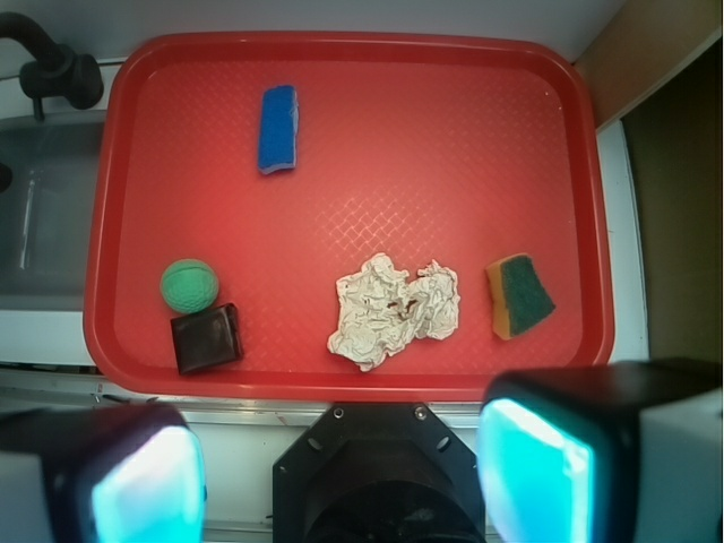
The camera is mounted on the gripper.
Need depth of pixel (534, 160) from the camera.
(A) 338 millimeters (B) 720 millimeters
A
What is the depth value of pixel (470, 183)?
(A) 196 millimeters (B) 334 millimeters (C) 570 millimeters
B
Please give distance of pixel (403, 148) from pixel (470, 183).
(A) 26 millimeters (B) 68 millimeters (C) 42 millimeters
B
Find the distance between pixel (534, 160) and pixel (126, 306).
(A) 388 millimeters (B) 712 millimeters
A
How much is the distance from pixel (249, 509) to pixel (22, 309)?
(A) 182 millimeters (B) 272 millimeters
B
What depth does the camera see pixel (403, 148) at?
(A) 336 millimeters (B) 638 millimeters (C) 1213 millimeters
A
Check whether the distance from the camera to pixel (126, 306) exceeds 130 millimeters.
(A) Yes (B) No
A
